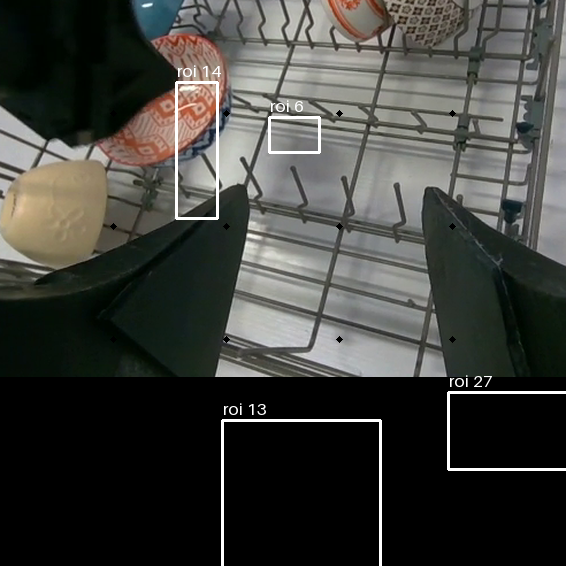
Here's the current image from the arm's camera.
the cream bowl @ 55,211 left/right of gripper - Left.
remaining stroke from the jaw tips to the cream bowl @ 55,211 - 122 mm.
